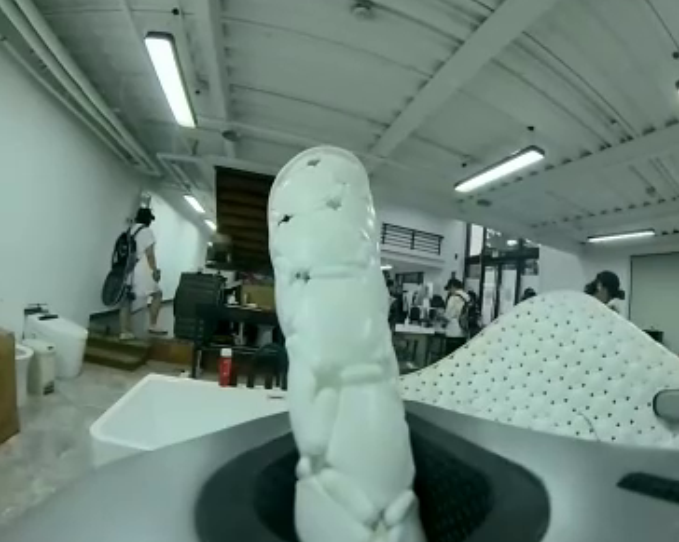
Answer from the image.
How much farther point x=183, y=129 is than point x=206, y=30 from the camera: 1.61 m.
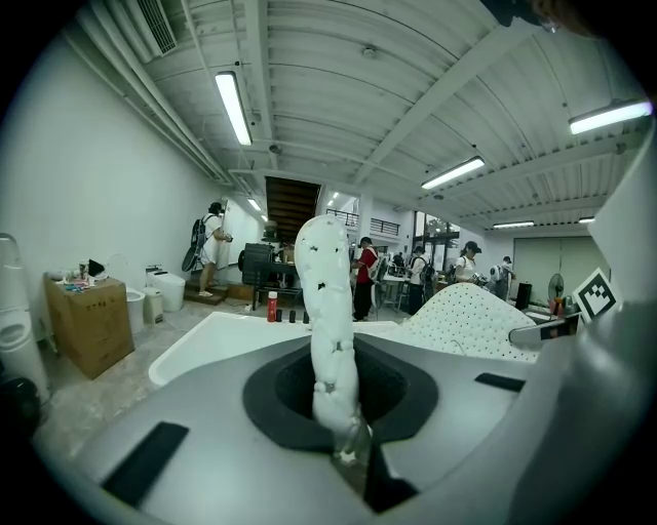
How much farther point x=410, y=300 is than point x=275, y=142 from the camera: 1.31 m.
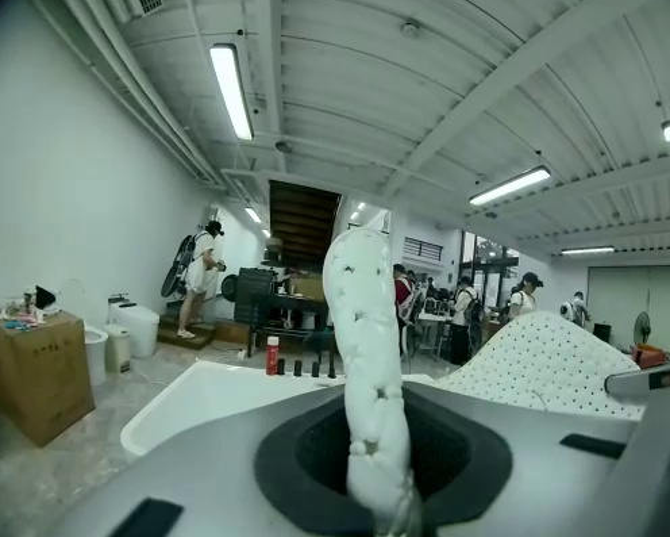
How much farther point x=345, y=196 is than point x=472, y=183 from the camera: 1.12 m.
